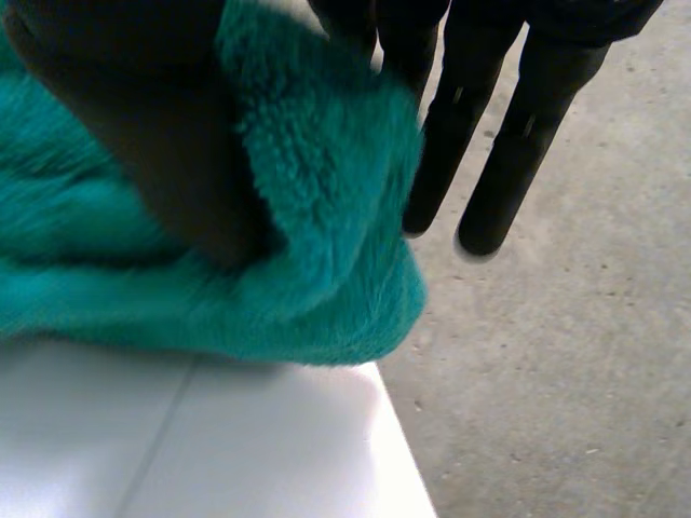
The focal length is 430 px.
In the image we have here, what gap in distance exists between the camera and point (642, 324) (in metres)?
0.549

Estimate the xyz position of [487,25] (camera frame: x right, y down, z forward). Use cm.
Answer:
(4.4, -6.9, 12.6)

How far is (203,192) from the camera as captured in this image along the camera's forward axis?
8.0 cm

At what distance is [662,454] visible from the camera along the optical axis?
1.975 feet

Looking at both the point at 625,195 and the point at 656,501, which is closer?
the point at 625,195

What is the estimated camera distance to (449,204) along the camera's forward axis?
1.600 feet

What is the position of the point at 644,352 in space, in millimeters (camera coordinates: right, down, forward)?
(401, 129, 559)

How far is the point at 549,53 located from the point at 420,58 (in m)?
0.042

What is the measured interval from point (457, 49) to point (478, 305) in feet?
1.387

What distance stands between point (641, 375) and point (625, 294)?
0.407 ft

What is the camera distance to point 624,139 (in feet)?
1.609

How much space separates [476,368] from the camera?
53.8cm

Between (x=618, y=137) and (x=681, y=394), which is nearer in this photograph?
(x=618, y=137)

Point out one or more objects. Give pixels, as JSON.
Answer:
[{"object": "towel", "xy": [324, 249]}]

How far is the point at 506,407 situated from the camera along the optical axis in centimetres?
55.6

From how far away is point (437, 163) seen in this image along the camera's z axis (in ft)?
0.517

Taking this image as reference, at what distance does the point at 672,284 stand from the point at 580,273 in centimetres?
13.0
